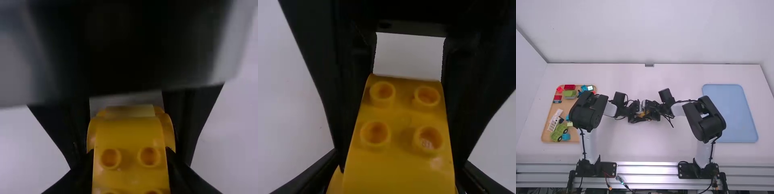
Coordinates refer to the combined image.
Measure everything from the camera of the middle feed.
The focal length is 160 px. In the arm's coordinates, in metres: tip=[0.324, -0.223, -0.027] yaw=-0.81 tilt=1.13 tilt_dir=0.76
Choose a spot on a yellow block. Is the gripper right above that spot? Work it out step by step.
Yellow block: at (404, 138)
Spot straight below the gripper: (391, 155)
Gap right in the picture ≈ 0.005 m
Gap up in the picture ≈ -0.009 m (measured parallel to the ground, though from here the point appears above the landing spot)
Picture right, in the arm's axes = (cos(yaw), sin(yaw)) = (cos(-0.81), sin(-0.81)) = (0.689, -0.724)
Picture up, in the arm's axes = (-sin(yaw), cos(yaw)) = (0.724, 0.689)
Move = gap right · picture right + gap up · picture up = 0.005 · (0.689, -0.724) + (-0.009) · (0.724, 0.689) = (-0.003, -0.010) m
Target = tip + move = (0.324, -0.223) + (-0.003, -0.010) = (0.321, -0.233) m
Length of the move = √((-0.003)² + (-0.010)²) = 0.010 m
Lined up (within 0.02 m)? 0.010 < 0.02, so yes
